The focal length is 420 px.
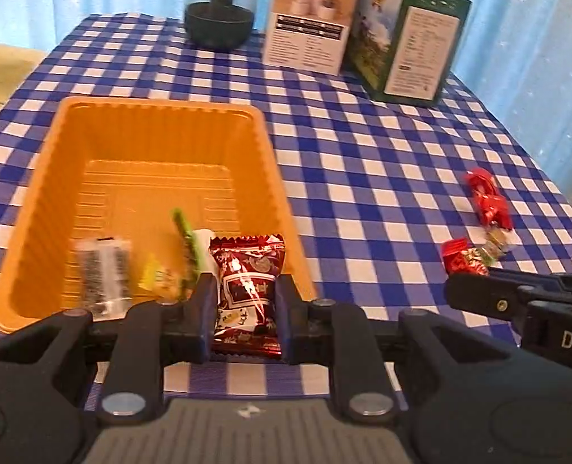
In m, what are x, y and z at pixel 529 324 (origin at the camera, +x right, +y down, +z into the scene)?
(0.093, 0.037, 0.139)

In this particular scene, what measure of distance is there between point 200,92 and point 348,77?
27.5cm

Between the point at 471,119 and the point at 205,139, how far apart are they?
0.494 m

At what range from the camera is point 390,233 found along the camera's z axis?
447 mm

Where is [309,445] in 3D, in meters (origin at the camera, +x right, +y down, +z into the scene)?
(0.004, 0.031, 0.056)

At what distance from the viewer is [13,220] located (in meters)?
0.340

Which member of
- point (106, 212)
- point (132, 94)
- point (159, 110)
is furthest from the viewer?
point (132, 94)

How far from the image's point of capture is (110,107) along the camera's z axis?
393 millimetres

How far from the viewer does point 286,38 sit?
0.642m

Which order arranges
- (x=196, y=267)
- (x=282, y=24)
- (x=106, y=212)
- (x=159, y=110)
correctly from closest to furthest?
(x=196, y=267), (x=106, y=212), (x=159, y=110), (x=282, y=24)

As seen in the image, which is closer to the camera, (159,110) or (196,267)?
(196,267)

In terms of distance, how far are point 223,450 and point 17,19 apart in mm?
1378

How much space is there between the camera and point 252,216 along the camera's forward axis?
0.385m

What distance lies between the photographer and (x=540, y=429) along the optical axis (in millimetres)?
53

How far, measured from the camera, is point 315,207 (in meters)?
0.449

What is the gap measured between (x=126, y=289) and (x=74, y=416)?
0.265 meters

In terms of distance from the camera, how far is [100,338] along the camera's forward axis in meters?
0.089

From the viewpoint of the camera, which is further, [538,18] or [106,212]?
[538,18]

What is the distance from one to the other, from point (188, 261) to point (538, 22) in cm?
97.7

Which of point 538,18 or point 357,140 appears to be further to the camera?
point 538,18

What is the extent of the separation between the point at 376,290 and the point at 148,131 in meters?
0.281

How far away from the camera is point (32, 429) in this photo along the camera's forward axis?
1.98 inches

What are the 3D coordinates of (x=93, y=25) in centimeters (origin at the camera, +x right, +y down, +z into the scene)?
(-36.3, -38.7, 67.4)
